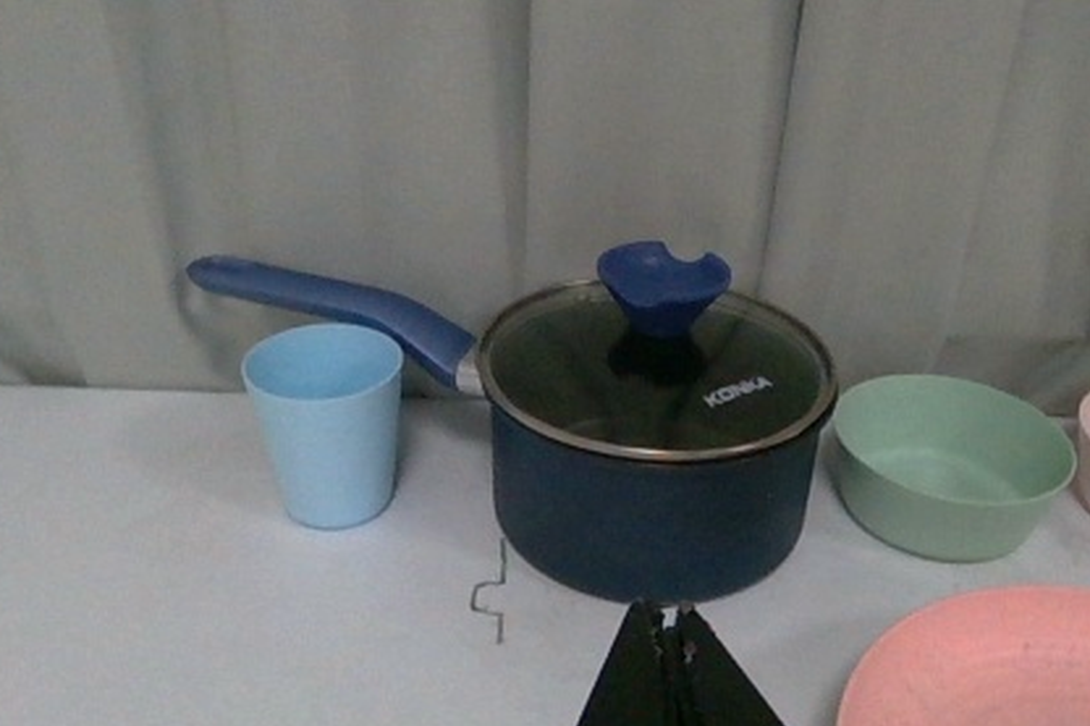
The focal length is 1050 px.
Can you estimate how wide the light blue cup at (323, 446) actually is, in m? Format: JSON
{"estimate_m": 0.07}
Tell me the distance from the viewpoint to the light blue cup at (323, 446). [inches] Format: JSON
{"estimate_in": 20}
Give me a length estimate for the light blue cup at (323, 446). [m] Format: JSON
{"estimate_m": 0.10}
